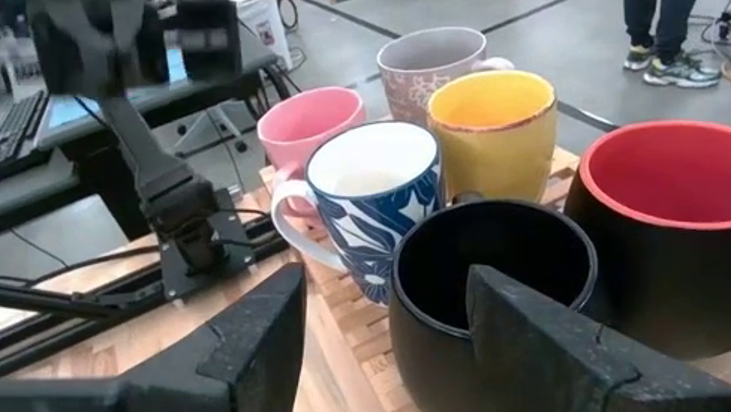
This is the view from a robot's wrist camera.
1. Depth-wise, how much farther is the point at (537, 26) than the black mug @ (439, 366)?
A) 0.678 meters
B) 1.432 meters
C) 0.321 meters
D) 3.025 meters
D
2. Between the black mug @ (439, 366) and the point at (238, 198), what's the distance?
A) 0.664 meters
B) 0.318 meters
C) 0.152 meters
A
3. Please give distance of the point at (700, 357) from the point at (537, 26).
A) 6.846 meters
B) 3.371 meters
B
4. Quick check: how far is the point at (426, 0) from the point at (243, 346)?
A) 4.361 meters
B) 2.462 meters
A
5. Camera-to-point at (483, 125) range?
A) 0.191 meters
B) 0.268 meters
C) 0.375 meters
C
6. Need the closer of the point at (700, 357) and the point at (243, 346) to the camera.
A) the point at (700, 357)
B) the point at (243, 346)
B
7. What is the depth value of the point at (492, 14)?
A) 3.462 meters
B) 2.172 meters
A
